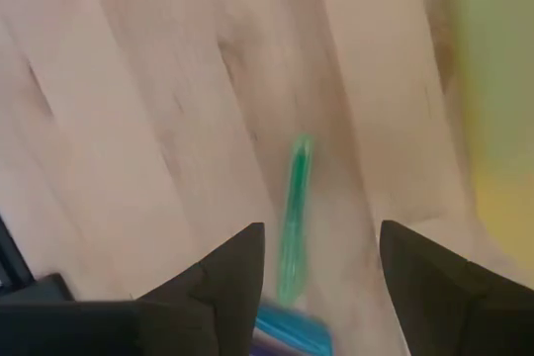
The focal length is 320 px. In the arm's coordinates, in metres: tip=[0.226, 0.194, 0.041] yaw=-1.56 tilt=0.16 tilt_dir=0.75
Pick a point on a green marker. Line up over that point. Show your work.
Green marker: pixel (296, 220)
Spot straight below the gripper: (327, 190)
Offset right in the image ≈ -0.016 m
Offset up in the image ≈ -0.016 m
Image right, in the arm's axes = (cos(yaw), sin(yaw)) = (cos(-1.56), sin(-1.56)) = (0.011, -1.000)
Image up, in the arm's axes = (-sin(yaw), cos(yaw)) = (1.000, 0.011)
Move = offset right × image right + offset up × image up = -0.016 × (0.011, -1.000) + (-0.016) × (1.000, 0.011) = (-0.016, 0.016) m
New position = tip + move = (0.226, 0.194) + (-0.016, 0.016) = (0.210, 0.210) m
Distance to move = √((-0.016)² + 0.016²) = 0.023 m
Lined up already (within 0.02 m)? 0.023 ≥ 0.02, so no
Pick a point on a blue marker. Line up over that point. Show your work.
Blue marker: pixel (292, 332)
Spot straight below the gripper: (327, 190)
Offset right in the image ≈ -0.018 m
Offset up in the image ≈ -0.084 m
Image right, in the arm's axes = (cos(yaw), sin(yaw)) = (cos(-1.56), sin(-1.56)) = (0.011, -1.000)
Image up, in the arm's axes = (-sin(yaw), cos(yaw)) = (1.000, 0.011)
Move = offset right × image right + offset up × image up = -0.018 × (0.011, -1.000) + (-0.084) × (1.000, 0.011) = (-0.084, 0.017) m
New position = tip + move = (0.226, 0.194) + (-0.084, 0.017) = (0.142, 0.211) m
Distance to move = √((-0.084)² + 0.017²) = 0.086 m
Lined up already (within 0.02 m)? 0.086 ≥ 0.02, so no
